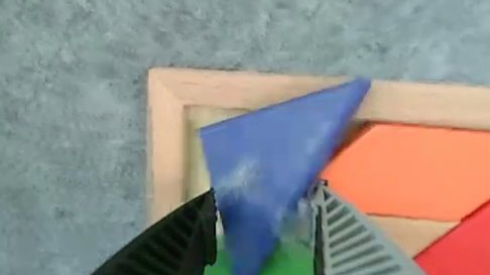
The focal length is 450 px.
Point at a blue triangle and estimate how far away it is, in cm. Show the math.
Position in the image: (267, 153)
Endpoints: (200, 130), (309, 189)
Span in pixels = sqrt((309 - 200)**2 + (189 - 130)**2) = 124 px
Real span ~ 3.4 cm
Depth = focal length * real span / span in pixels = 450 * 3.4 / 124 = 12.3 cm
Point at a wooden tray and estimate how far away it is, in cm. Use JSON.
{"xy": [163, 139], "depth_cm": 12.9}
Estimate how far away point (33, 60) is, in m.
0.136
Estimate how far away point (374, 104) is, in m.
0.119
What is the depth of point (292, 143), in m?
0.118
